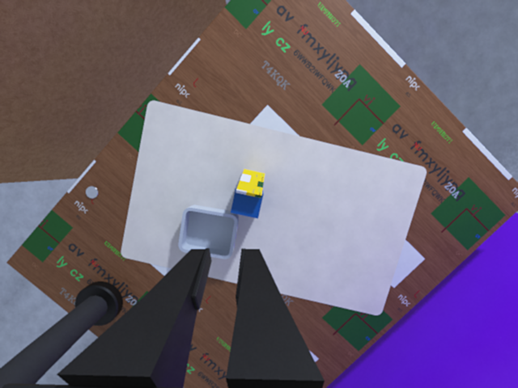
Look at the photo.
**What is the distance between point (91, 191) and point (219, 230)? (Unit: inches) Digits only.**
10.7

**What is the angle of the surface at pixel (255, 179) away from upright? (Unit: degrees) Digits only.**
22

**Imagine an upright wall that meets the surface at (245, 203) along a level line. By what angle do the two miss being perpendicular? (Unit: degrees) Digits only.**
0

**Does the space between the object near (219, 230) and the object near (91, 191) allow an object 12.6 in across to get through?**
no

